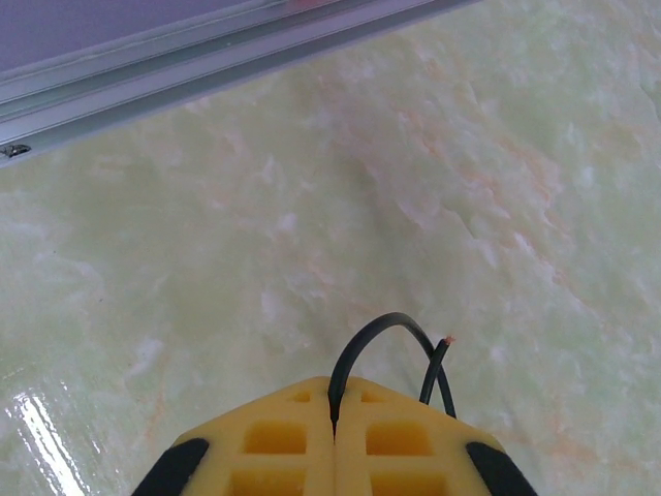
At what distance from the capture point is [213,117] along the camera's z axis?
20.1cm

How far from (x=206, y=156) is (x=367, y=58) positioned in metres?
0.108

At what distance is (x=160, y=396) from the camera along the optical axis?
17.3cm

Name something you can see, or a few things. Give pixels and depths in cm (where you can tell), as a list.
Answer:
- black cable (381, 327)
- aluminium rail (155, 63): 22.3 cm

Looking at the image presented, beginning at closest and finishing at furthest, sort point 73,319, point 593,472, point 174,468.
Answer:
point 174,468 → point 73,319 → point 593,472

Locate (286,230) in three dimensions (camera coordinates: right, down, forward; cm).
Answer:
(-2.2, -0.8, 20.0)

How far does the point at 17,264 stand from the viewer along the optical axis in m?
0.168

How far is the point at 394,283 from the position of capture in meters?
0.209

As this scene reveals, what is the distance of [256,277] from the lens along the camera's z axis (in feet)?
0.631

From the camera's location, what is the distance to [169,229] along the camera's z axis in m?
0.186

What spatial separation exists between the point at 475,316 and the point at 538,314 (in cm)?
4.1

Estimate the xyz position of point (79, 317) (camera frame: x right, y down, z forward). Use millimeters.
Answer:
(-106, 30, 170)

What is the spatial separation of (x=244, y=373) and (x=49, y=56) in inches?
8.07

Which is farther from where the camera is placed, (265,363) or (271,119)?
(271,119)

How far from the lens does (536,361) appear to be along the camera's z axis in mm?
223

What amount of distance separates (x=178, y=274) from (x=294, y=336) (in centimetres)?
6.1

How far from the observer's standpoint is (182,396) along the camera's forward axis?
0.175 metres

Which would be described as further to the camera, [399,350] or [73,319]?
[399,350]
